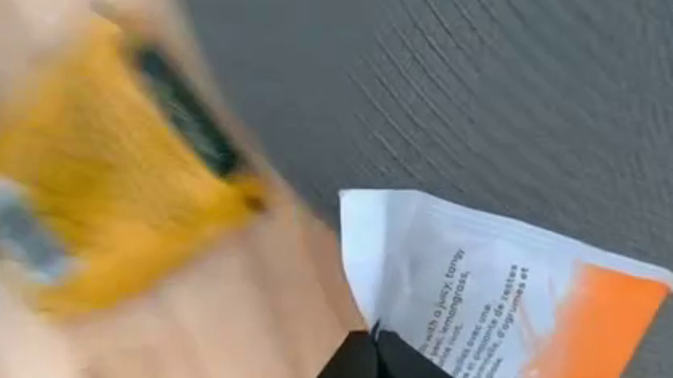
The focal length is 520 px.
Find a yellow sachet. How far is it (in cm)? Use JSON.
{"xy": [89, 159], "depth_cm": 13.7}
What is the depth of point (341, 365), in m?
0.087
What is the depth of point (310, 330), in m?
0.157
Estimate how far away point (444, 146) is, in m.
0.140
